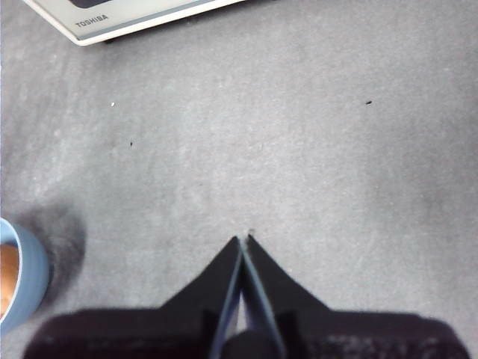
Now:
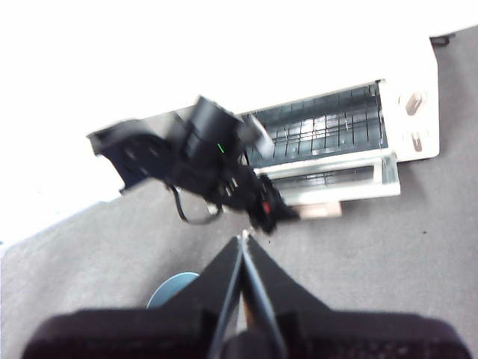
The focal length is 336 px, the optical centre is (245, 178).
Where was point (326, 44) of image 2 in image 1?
out of view
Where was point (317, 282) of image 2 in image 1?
[202, 204]
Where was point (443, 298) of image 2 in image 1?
[394, 215]
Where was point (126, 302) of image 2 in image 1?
out of view
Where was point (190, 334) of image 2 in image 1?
on the gripper
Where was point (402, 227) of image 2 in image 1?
[334, 97]
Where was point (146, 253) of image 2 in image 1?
out of view
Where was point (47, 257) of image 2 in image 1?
out of view
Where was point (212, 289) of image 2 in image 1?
on the gripper
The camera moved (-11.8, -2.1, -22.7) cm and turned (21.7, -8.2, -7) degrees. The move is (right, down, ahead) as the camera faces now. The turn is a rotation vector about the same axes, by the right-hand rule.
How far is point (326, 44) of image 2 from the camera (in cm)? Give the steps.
Same point in image 1: out of view, so can't triangulate
Estimated depth ≈ 56.4 cm
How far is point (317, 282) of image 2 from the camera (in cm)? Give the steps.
Same point in image 1: (202, 204)
Lens distortion: small
With the camera's turn undone = (202, 204) rotated by (-21.7, 8.2, 7) degrees = (237, 339)
Parallax in x = 237 − 317 = -80 px
Pixels from centre = 237 − 245 = -8 px
Depth = (focal length × move right − pixels from centre × move ahead) ÷ parallax = (336 × (-11.8) − (-8) × (-22.7)) ÷ (-80) = (-3964.8 − 181.6) ÷ (-80) = -4146.4 ÷ (-80) = 51.8 cm
